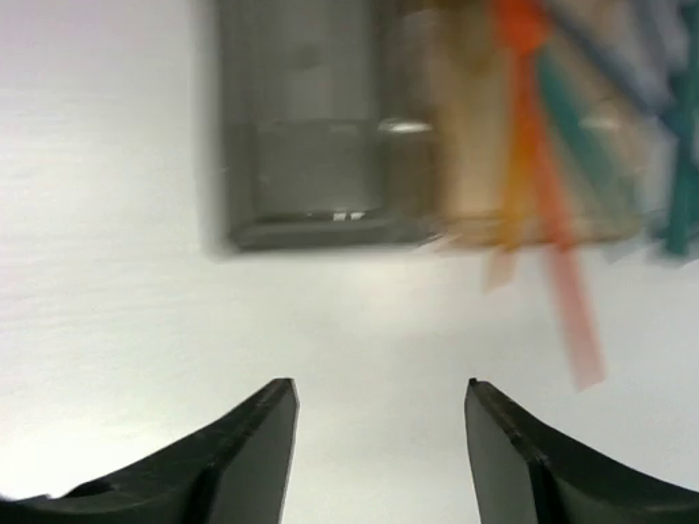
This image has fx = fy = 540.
For the fingers to line up with the dark grey bin at (308, 143), the hand should shift 1.3 inches to the left.
The TCP must translate sideways to align with the orange-tan bin at (473, 170), by 1.8 inches to the right.
Moving straight along its axis, the tool tip reaches the level of the dark grey bin at (308, 143) after 5.4 inches.
